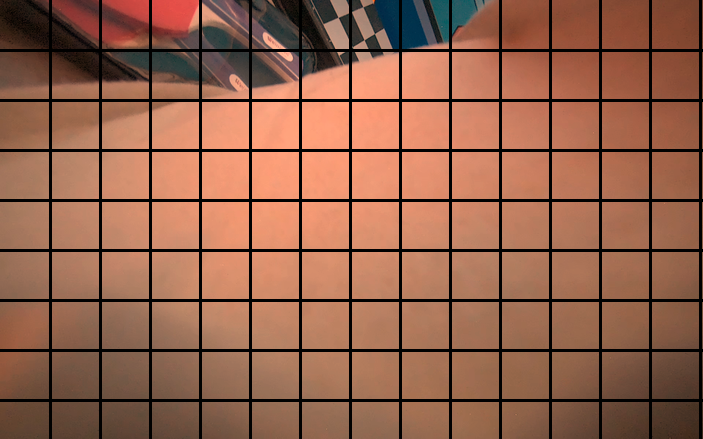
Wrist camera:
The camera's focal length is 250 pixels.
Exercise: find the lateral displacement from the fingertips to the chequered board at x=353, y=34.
right 1.4 centimetres
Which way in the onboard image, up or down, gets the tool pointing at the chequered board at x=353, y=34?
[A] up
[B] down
A
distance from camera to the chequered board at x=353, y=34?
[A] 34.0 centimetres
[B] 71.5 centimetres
A
